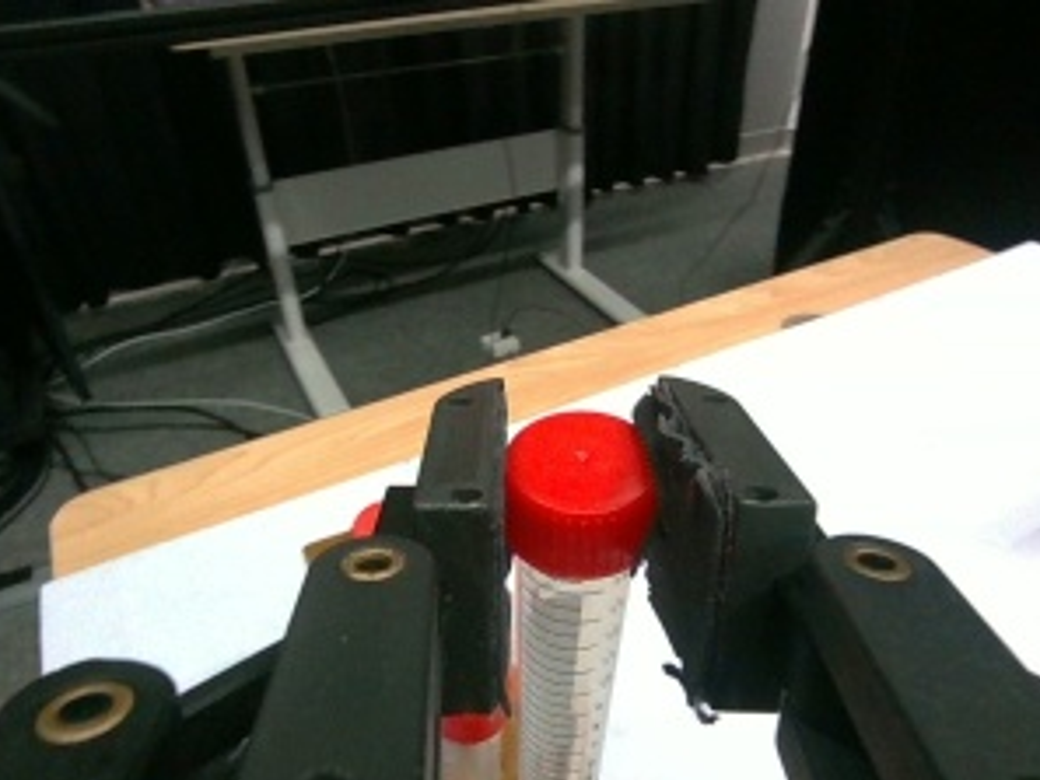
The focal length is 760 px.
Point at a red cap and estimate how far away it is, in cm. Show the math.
Location: (583, 487)
Edge pixels: (581, 414), (581, 578)
Size in pixels = 578 - 414 = 164 px
True size ≈ 1.9 cm
Distance from the camera = focal length * true size / size in pixels = 760 * 1.9 / 164 = 8.8 cm
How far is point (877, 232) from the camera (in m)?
1.54
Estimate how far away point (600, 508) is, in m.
0.08
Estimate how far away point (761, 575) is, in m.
0.07
